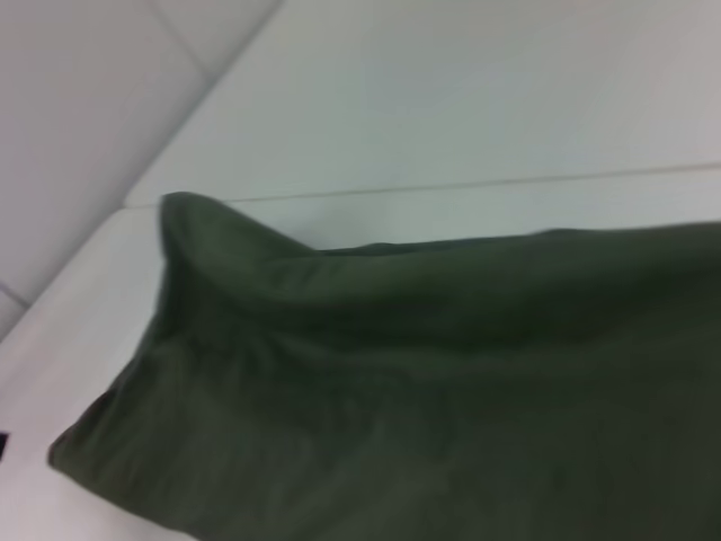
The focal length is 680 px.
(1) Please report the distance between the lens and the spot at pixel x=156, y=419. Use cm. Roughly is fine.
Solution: 48 cm
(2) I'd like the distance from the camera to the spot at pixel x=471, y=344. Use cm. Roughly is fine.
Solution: 38 cm
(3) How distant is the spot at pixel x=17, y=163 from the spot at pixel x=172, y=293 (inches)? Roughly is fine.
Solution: 16 in
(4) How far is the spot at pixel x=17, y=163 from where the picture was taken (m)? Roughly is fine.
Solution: 0.80 m
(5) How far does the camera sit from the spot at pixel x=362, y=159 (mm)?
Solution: 598 mm
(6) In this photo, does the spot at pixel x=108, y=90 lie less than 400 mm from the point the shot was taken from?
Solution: no
